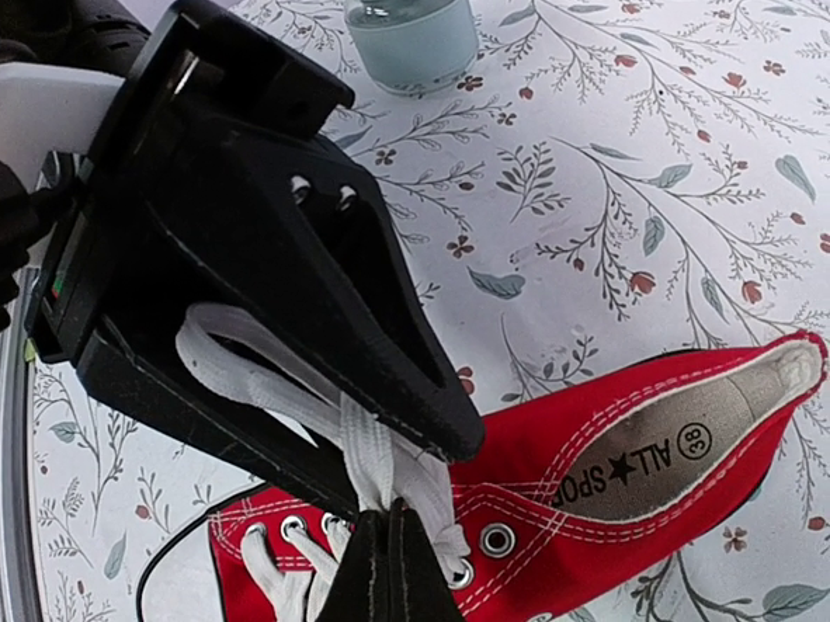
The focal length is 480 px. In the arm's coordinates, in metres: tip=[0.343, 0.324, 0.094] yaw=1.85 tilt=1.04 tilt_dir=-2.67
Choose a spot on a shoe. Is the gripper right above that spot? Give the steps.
Shoe: at (603, 475)
Where the gripper would land: (458, 537)
Gap right in the image ≈ 0.055 m
Gap up in the image ≈ 0.014 m
Image right, in the arm's axes = (cos(yaw), sin(yaw)) = (cos(1.85), sin(1.85)) = (-0.276, 0.961)
Image up, in the arm's axes = (-sin(yaw), cos(yaw)) = (-0.961, -0.276)
Move = gap right × image right + gap up × image up = 0.055 × (-0.276, 0.961) + 0.014 × (-0.961, -0.276) = (-0.029, 0.049) m
Target = tip + move = (0.343, 0.324) + (-0.029, 0.049) = (0.314, 0.373) m
Distance to move = √((-0.029)² + 0.049²) = 0.057 m
Lined up (within 0.02 m)? 0.057 ≥ 0.02, so no
